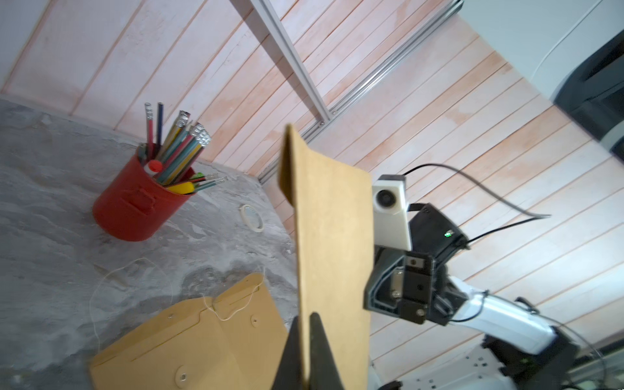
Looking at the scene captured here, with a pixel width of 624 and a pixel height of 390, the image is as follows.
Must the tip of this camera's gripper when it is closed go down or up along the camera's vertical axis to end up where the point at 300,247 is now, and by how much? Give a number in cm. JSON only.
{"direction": "up", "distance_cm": 3.2}

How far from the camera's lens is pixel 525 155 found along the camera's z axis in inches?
26.80

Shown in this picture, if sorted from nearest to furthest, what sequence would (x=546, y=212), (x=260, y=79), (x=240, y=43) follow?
1. (x=240, y=43)
2. (x=260, y=79)
3. (x=546, y=212)

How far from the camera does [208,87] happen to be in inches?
20.54

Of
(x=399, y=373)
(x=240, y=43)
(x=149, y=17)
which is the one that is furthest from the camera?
(x=399, y=373)

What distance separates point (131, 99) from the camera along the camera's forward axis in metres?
0.441

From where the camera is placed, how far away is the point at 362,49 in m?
0.710

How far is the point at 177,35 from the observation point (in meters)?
0.410

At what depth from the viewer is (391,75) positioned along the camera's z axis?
32.40 inches

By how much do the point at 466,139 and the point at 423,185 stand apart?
0.192 meters

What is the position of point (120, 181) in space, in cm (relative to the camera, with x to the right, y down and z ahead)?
(-25.3, -2.3, 29.7)

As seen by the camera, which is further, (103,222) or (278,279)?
(278,279)

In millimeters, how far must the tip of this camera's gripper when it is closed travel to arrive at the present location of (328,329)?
40

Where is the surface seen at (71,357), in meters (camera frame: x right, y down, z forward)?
(-0.239, 0.150, 0.221)

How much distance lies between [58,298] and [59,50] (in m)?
0.345

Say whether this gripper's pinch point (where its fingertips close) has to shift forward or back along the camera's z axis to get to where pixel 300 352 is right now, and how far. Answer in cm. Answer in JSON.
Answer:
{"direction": "back", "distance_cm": 2.4}

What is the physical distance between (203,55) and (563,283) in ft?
3.623

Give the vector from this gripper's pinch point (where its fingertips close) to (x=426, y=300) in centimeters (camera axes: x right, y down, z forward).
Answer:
(12.0, 4.4, 12.5)

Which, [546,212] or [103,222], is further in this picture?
[546,212]

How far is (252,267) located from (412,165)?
635 mm

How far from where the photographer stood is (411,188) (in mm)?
787

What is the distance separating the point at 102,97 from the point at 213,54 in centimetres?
22.4

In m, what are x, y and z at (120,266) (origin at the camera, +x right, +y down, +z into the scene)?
(-0.260, 0.088, 0.306)

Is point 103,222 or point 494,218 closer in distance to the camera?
point 103,222

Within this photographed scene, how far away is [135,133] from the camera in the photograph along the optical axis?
0.494 meters

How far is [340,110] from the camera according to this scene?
85.9 centimetres

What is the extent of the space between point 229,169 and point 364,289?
2.147 feet
